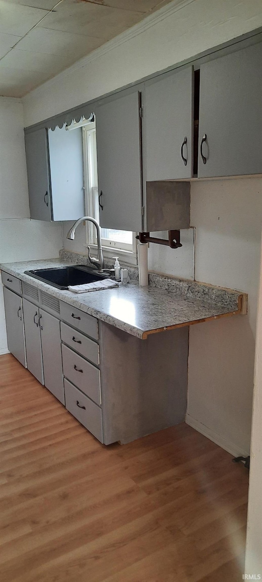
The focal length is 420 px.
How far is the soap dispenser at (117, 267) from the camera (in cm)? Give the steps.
Endpoints: (116, 256), (118, 280)
Actual size ≈ 17.7 cm
Apparent size = √((118 − 116)² + (280 − 256)²) = 24 px
Depth = focal length × actual size ÷ apparent size = 420 × 17.7 ÷ 24 = 309.8 cm
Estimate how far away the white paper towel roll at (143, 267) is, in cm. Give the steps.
Endpoints: (142, 244), (142, 287)
Actual size ≈ 28.7 cm
Apparent size = 287 − 244 = 43 px
Depth = focal length × actual size ÷ apparent size = 420 × 28.7 ÷ 43 = 280.3 cm
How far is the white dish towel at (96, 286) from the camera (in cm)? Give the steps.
Endpoints: (70, 291), (117, 282)
Actual size ≈ 32.6 cm
Apparent size = √((117 − 70)² + (291 − 282)²) = 48 px
Depth = focal length × actual size ÷ apparent size = 420 × 32.6 ÷ 48 = 285.2 cm
